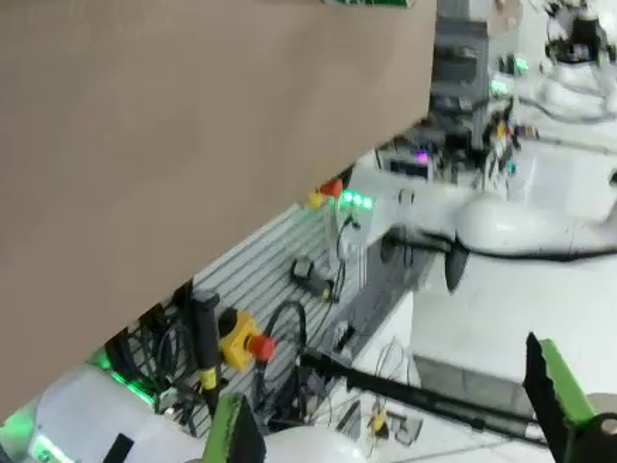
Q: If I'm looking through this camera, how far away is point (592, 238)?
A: 916 mm
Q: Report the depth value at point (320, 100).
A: 748 mm
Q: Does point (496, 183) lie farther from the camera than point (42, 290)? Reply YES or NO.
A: YES
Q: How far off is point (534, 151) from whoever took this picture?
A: 2958 mm
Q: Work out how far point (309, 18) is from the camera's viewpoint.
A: 664 mm
